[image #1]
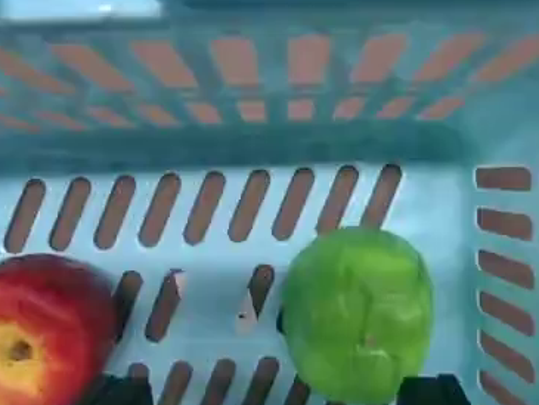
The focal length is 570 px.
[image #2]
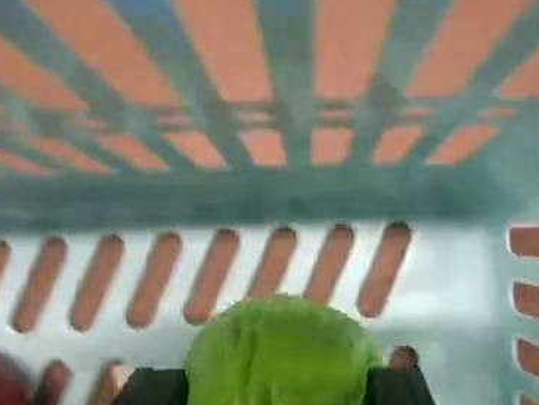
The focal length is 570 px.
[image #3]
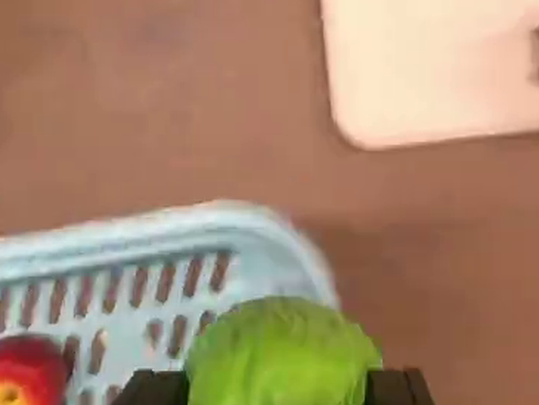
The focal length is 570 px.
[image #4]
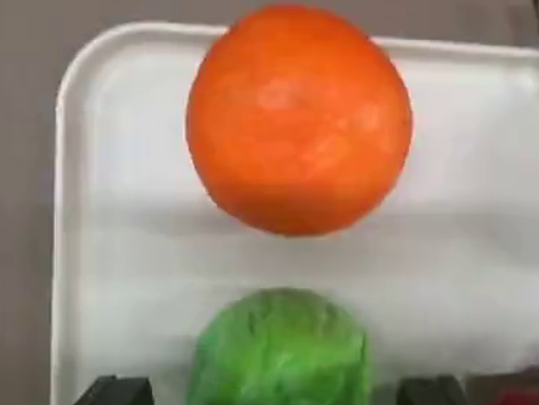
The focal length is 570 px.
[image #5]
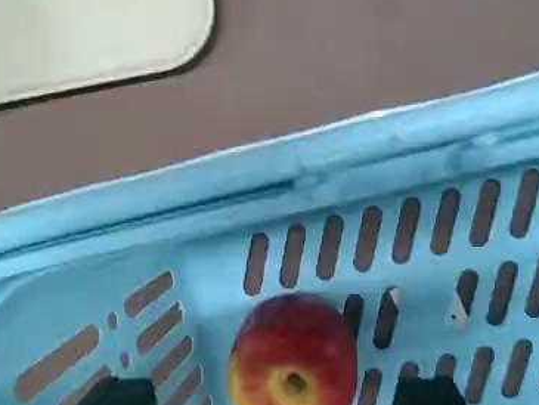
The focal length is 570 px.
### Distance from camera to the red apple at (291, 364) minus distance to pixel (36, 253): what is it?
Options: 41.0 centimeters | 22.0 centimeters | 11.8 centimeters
11.8 centimeters

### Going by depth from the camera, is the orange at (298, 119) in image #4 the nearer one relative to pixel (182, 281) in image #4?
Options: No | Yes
Yes

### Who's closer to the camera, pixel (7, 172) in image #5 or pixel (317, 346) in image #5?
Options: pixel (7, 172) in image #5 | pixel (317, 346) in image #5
pixel (317, 346) in image #5

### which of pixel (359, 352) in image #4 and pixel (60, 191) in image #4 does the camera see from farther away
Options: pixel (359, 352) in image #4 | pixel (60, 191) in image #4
pixel (60, 191) in image #4

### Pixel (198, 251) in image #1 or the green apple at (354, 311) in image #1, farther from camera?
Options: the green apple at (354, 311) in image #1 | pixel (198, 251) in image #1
pixel (198, 251) in image #1

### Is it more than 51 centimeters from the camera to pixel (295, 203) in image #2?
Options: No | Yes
No

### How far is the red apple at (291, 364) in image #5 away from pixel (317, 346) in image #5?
1.5 centimeters

